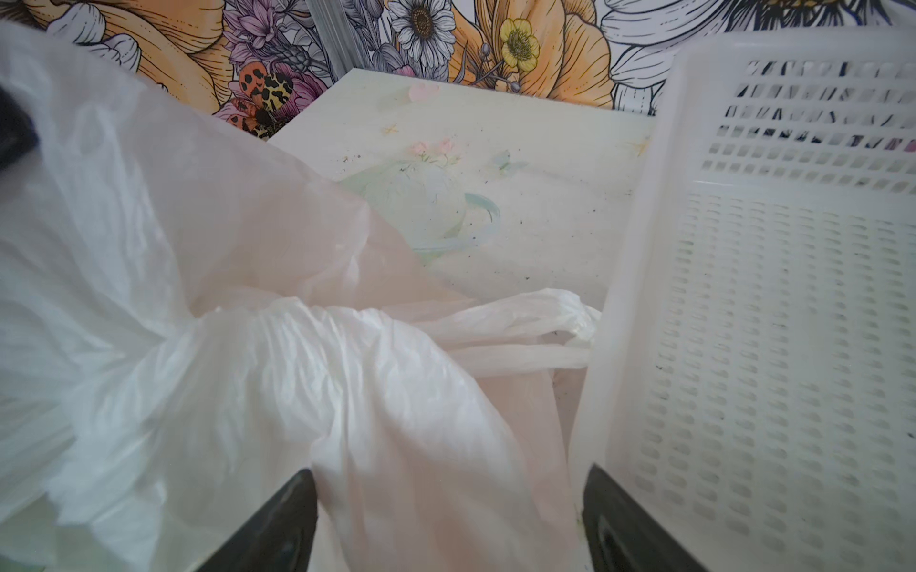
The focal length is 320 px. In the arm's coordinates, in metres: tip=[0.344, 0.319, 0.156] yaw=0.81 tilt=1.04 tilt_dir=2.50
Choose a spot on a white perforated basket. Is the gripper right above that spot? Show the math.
White perforated basket: pixel (645, 249)
Spot straight below the gripper: (490, 505)
Error right in the image ≈ 0.100 m
Error up in the image ≈ 0.106 m
Image right, in the arm's axes = (cos(yaw), sin(yaw)) = (cos(0.81), sin(0.81)) = (0.689, 0.724)
Image up, in the arm's axes = (-sin(yaw), cos(yaw)) = (-0.724, 0.689)
Move = error right * image right + error up * image up = 0.100 * (0.689, 0.724) + 0.106 * (-0.724, 0.689) = (-0.008, 0.145) m
Target = tip + move = (0.344, 0.319) + (-0.008, 0.145) = (0.336, 0.464) m
Distance to move = sqrt((-0.008)^2 + 0.145^2) = 0.145 m
Lined up (within 0.02 m)? 0.145 >= 0.02, so no
